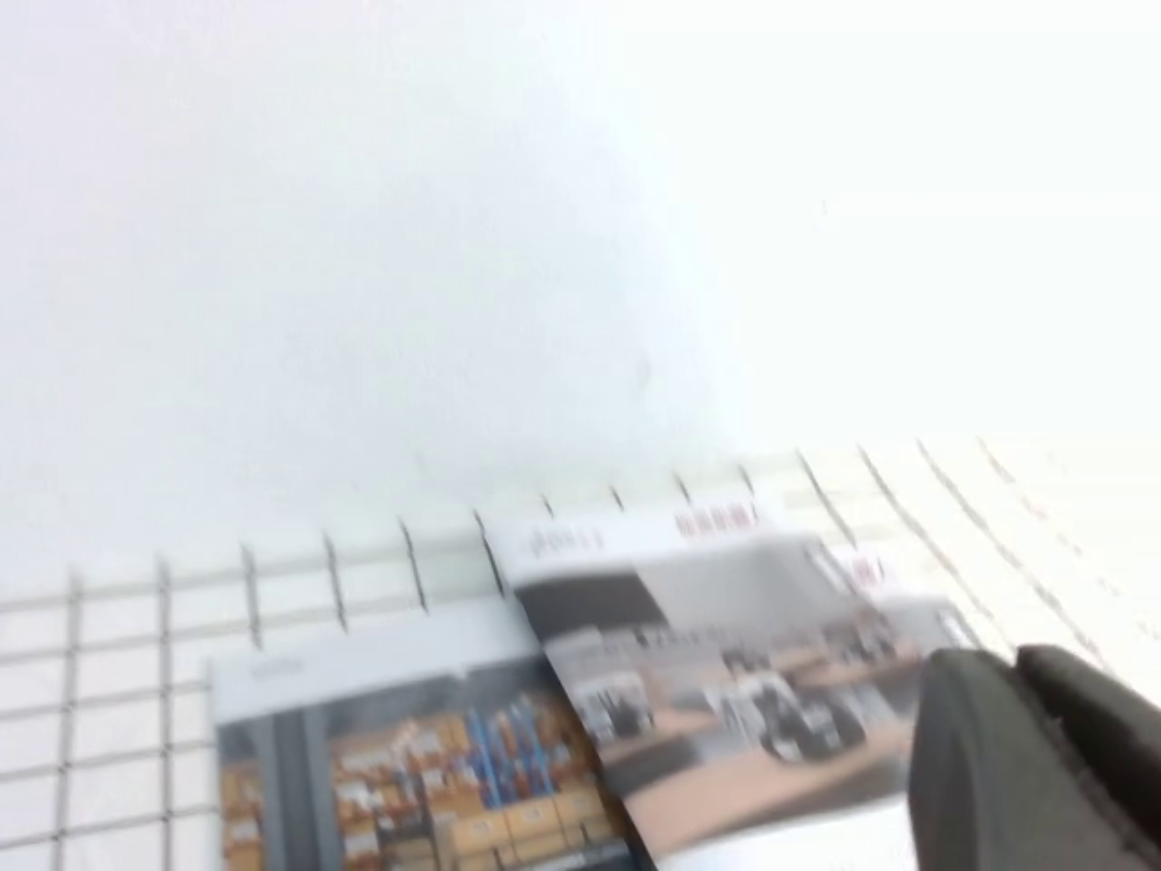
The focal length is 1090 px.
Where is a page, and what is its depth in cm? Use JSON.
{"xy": [412, 744], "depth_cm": 56.5}
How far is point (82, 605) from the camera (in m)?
0.647
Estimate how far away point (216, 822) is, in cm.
53.4
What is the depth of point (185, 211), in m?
0.558
